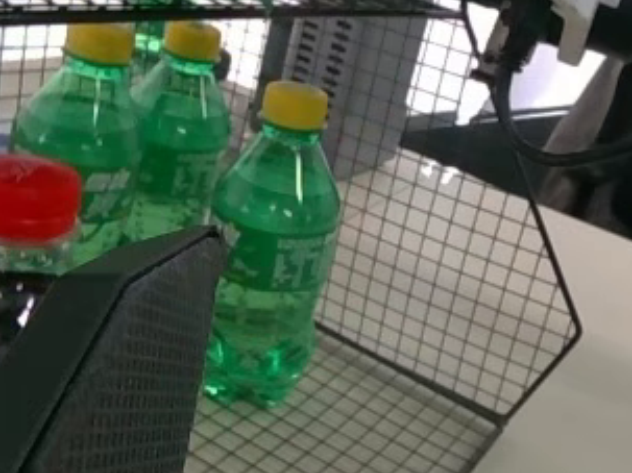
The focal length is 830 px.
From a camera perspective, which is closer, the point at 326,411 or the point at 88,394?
the point at 88,394

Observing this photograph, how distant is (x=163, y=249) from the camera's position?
92 millimetres

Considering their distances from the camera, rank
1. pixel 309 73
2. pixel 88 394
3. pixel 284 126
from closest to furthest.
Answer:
1. pixel 88 394
2. pixel 284 126
3. pixel 309 73

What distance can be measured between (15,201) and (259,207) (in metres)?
0.138

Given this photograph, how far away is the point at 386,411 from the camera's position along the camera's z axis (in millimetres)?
437

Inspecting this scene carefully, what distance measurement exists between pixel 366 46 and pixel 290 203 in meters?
0.316

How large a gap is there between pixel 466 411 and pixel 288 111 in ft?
0.651

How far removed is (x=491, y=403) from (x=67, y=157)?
0.849ft

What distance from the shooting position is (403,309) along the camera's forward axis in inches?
20.99

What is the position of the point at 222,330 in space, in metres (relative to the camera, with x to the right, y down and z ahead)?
(-0.043, 0.044, 0.396)

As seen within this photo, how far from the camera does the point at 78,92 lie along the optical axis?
1.258 ft

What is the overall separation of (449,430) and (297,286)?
0.119 metres

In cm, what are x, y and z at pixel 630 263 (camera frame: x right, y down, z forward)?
(27.9, 2.6, 70.5)

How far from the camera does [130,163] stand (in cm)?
39.8

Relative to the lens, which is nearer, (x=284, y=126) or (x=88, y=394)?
(x=88, y=394)

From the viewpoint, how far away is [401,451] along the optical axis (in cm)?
41.1

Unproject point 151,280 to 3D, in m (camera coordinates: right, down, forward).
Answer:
(-0.016, 0.004, 0.083)

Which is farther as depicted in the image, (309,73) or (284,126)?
(309,73)

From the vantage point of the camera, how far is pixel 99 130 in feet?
1.263

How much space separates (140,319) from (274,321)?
0.316 m

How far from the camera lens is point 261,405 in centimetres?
42.0

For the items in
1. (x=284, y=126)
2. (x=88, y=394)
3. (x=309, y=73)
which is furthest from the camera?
(x=309, y=73)

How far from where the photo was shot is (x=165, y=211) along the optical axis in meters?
0.448
